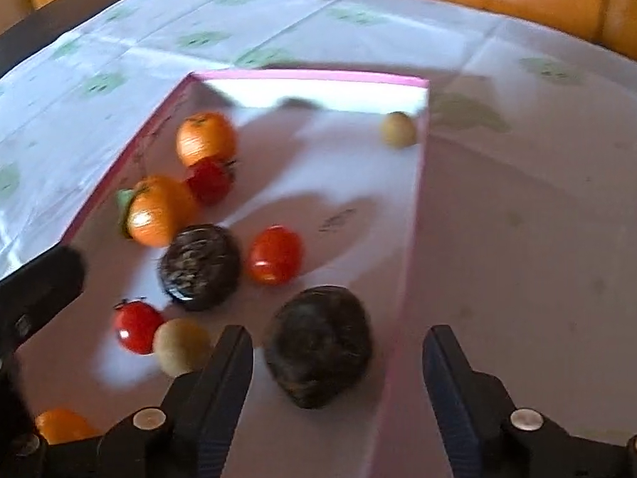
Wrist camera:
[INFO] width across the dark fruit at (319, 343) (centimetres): 5
